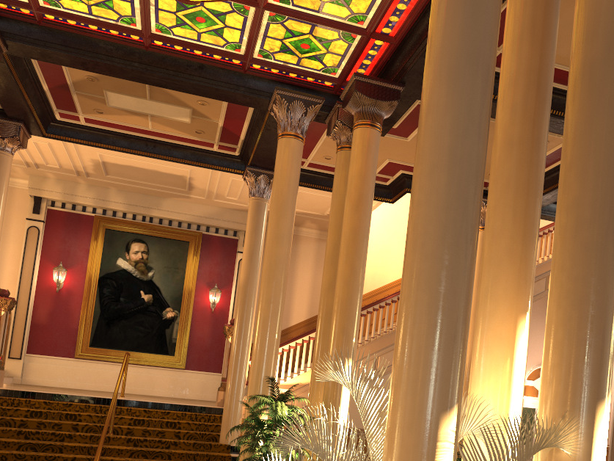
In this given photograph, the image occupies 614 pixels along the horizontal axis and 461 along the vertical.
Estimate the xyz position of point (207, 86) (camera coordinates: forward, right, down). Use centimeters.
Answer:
(916, -132, -186)

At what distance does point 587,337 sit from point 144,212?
46.3 ft

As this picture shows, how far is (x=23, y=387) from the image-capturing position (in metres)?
12.9

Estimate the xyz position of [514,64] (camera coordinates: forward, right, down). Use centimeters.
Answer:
(430, 133, -106)

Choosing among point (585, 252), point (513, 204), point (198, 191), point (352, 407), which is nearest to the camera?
point (585, 252)

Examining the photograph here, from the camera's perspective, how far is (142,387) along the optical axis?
15.5m

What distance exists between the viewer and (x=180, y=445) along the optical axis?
1068cm

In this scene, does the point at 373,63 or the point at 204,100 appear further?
the point at 204,100

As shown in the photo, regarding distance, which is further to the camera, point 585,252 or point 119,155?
point 119,155

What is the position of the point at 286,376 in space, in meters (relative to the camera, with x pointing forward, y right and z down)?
(16.07, -0.50, 3.70)

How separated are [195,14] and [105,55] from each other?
152cm

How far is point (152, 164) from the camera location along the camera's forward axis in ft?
45.7

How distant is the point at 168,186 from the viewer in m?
15.3

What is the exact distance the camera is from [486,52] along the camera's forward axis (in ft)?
10.5

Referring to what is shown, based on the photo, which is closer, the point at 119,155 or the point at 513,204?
the point at 513,204

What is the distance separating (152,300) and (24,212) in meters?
3.59

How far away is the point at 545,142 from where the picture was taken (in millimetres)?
4179

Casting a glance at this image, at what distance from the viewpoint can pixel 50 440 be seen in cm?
1031

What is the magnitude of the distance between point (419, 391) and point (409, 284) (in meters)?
0.51

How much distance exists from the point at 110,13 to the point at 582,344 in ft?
23.5

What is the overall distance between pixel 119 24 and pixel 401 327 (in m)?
6.85

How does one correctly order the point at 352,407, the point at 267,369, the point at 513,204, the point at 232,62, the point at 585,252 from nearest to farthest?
1. the point at 585,252
2. the point at 513,204
3. the point at 267,369
4. the point at 232,62
5. the point at 352,407

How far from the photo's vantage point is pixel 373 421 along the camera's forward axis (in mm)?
3286
